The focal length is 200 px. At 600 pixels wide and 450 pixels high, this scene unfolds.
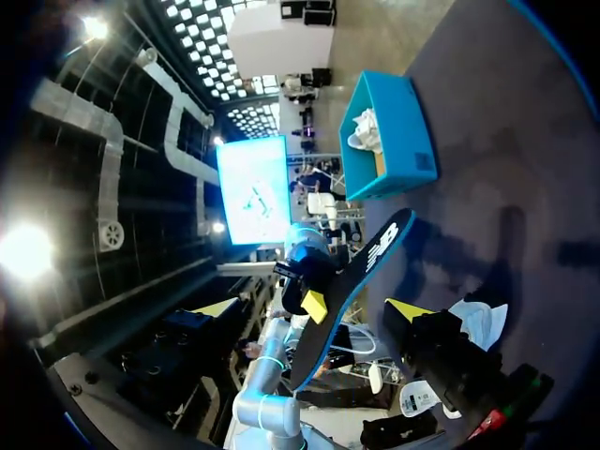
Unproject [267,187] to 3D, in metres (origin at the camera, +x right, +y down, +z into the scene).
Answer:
(-0.411, -0.384, 1.721)

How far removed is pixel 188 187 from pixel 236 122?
3.297 meters

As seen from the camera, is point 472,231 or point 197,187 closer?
point 472,231

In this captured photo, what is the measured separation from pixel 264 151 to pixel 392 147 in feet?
4.677

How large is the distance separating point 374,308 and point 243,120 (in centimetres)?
775.5

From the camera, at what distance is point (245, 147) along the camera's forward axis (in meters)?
1.532

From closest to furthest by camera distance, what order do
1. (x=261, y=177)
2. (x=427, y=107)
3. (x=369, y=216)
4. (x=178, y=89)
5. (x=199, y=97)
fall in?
1. (x=427, y=107)
2. (x=369, y=216)
3. (x=261, y=177)
4. (x=178, y=89)
5. (x=199, y=97)

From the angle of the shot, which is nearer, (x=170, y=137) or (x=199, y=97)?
(x=170, y=137)

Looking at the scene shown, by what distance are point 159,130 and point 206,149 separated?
2.258 m

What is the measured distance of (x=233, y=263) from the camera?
20.791 feet

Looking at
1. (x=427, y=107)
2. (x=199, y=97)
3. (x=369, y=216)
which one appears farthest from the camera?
(x=199, y=97)

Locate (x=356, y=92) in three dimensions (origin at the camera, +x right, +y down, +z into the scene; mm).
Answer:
(125, -399, 458)

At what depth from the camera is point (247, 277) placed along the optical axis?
679.5cm

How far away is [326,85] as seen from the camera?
15.205ft

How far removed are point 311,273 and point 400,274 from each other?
0.430 metres

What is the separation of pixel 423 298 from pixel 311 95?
7.230 metres

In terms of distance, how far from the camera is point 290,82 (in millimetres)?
5033

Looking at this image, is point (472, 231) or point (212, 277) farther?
point (212, 277)

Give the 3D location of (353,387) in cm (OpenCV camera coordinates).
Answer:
(56.7, 219.0, 206.6)

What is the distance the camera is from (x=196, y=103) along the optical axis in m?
4.677

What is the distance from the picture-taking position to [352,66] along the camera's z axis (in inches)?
98.83

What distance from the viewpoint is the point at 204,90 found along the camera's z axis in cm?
485.9

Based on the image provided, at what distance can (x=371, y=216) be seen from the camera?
870mm
